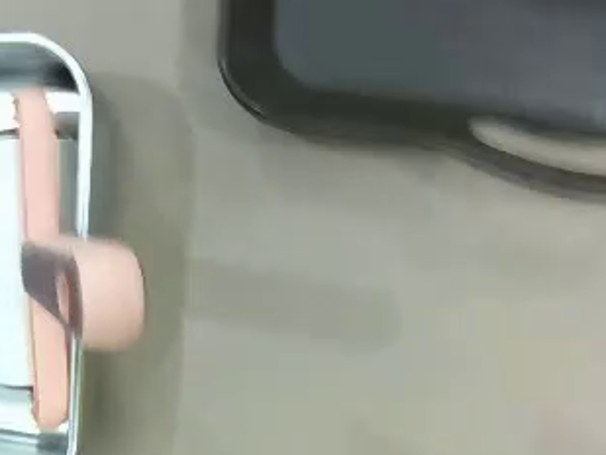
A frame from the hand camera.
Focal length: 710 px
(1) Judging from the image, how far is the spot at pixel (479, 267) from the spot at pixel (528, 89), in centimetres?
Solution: It comes to 7.9 centimetres.
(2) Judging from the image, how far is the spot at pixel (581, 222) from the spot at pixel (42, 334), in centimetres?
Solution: It comes to 22.8 centimetres.
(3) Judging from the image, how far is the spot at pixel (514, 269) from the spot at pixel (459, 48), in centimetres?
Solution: It comes to 9.6 centimetres.
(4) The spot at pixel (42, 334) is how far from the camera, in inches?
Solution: About 9.9 inches.
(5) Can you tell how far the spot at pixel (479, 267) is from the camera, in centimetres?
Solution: Roughly 29.9 centimetres from the viewpoint.
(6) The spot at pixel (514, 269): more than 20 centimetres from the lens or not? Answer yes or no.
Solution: yes
